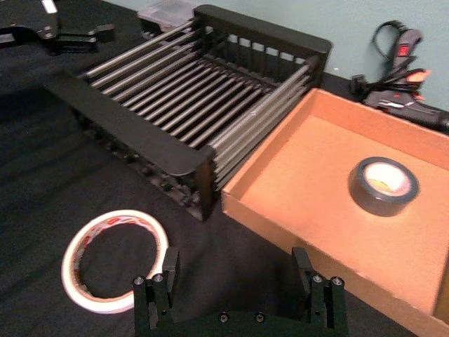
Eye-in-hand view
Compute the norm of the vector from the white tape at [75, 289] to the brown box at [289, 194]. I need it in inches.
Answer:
8.6 in.
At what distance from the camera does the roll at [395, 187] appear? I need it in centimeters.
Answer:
28.9 cm.
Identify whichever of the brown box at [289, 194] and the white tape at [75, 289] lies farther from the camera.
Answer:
The brown box.
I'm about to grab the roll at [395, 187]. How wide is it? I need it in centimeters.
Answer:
5.8 cm.
